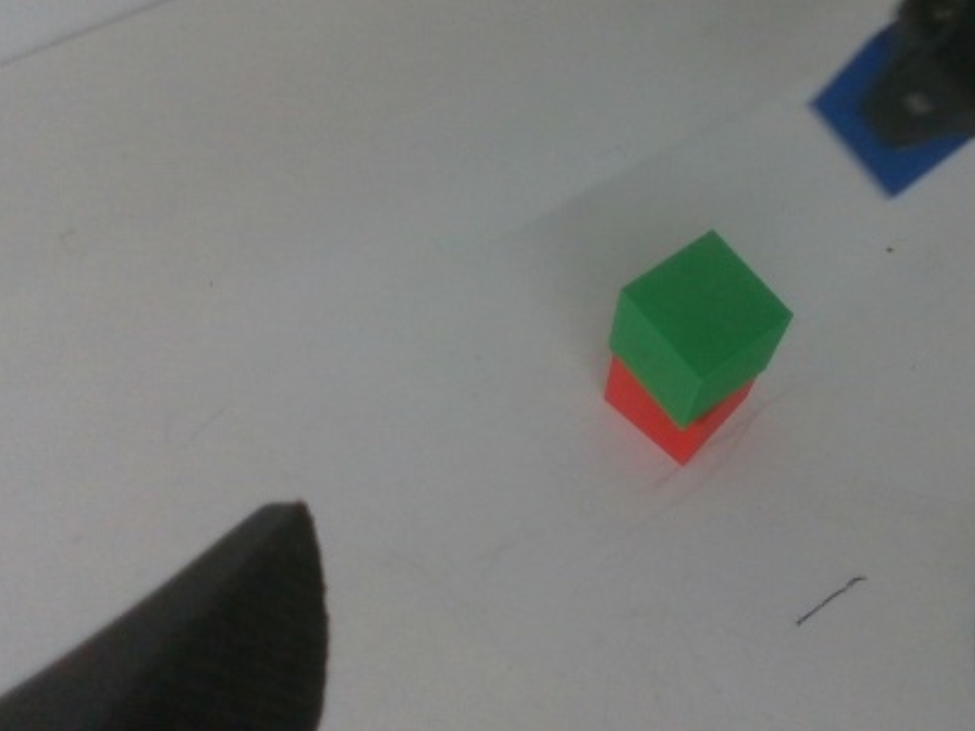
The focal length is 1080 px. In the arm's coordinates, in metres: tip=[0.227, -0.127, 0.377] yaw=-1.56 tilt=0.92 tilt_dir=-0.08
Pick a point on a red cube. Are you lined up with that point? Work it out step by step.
Red cube: at (651, 412)
Going straight down, the gripper lands: below the picture
Offset right in the picture ≈ 0.042 m
Offset up in the picture ≈ 0.173 m
Picture right, in the arm's axes = (cos(yaw), sin(yaw)) = (cos(-1.56), sin(-1.56)) = (0.011, -1.000)
Picture up, in the arm's axes = (-sin(yaw), cos(yaw)) = (1.000, 0.011)
Move = offset right × picture right + offset up × picture up = 0.042 × (0.011, -1.000) + 0.173 × (1.000, 0.011) = (0.173, -0.040) m
New position = tip + move = (0.227, -0.127) + (0.173, -0.040) = (0.400, -0.167) m
Distance to move = √(0.173² + (-0.040)²) = 0.178 m
Lined up (within 0.02 m)? 0.178 ≥ 0.02, so no
